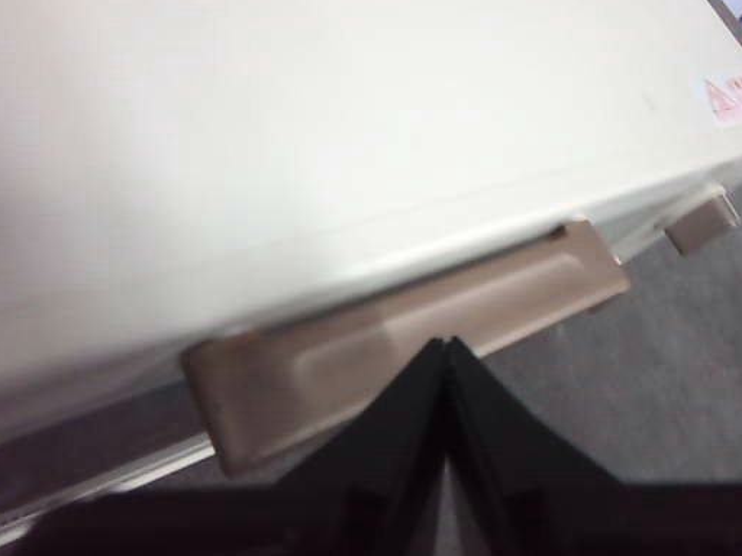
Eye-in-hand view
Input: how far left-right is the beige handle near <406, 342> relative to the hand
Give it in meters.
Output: Left 0.011 m
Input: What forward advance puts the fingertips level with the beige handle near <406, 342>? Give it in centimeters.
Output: 4.4 cm
